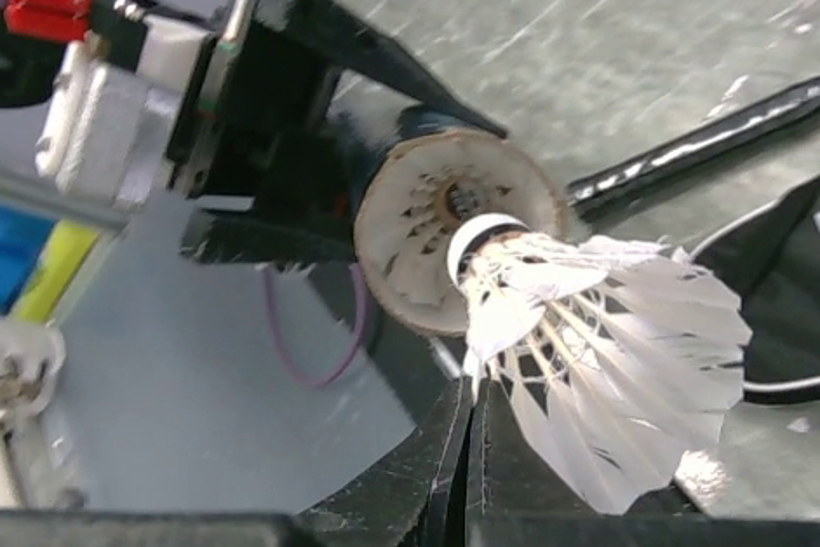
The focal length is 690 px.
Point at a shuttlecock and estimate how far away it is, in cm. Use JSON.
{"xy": [439, 180], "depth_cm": 22.2}
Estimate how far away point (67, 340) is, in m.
0.848
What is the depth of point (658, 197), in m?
0.452
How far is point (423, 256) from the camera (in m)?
0.232
